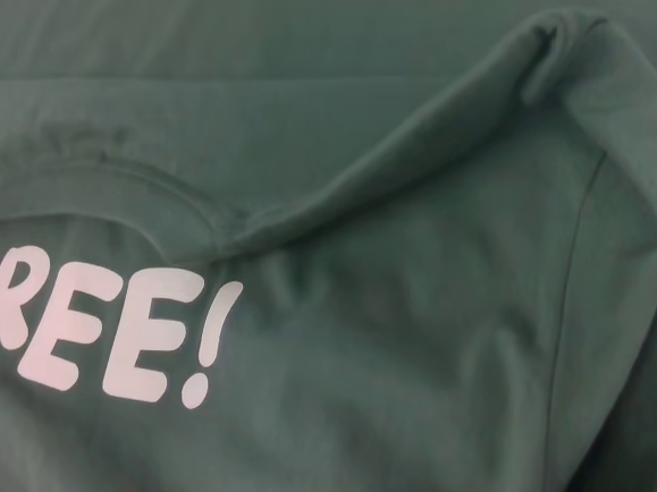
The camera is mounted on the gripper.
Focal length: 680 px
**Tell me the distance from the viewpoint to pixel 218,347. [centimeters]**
26.5

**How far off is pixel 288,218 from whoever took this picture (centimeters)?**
27.0

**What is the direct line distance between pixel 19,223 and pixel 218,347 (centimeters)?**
13.6

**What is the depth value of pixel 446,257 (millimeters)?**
238

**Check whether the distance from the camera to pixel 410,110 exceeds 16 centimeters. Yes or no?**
yes

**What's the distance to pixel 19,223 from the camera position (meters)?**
0.335

